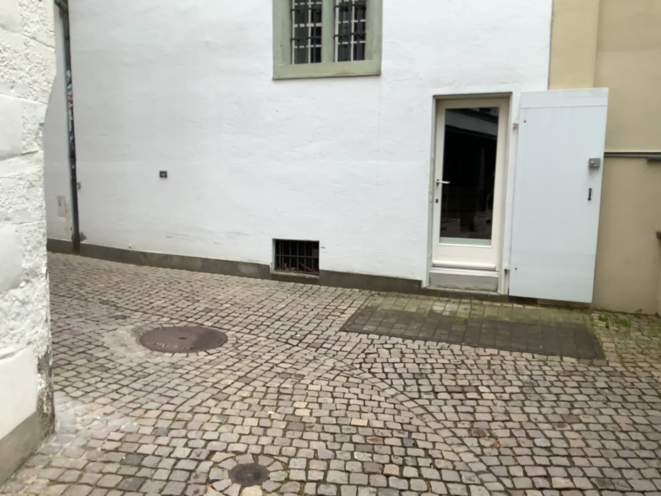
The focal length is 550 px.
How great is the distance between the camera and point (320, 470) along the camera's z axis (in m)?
2.73

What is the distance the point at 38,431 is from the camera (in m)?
2.81

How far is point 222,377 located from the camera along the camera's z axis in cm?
386

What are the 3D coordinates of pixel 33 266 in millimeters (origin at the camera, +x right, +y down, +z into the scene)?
(-1463, 90, 2738)

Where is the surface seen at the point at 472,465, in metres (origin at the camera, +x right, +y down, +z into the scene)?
(0.77, 1.13, 2.83)

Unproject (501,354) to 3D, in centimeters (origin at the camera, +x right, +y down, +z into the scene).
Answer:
(145, 87, 448)

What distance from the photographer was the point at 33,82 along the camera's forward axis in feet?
8.63

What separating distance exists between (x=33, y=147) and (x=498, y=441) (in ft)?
9.54

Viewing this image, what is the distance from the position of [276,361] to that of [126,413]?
132 cm

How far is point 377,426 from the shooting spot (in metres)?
3.23

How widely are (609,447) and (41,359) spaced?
3.11 m

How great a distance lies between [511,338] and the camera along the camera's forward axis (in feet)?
16.1

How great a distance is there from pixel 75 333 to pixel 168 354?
902 mm

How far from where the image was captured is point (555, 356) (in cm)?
441

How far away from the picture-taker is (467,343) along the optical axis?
4777mm

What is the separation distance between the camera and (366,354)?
14.8 ft

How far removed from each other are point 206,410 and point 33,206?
1523mm
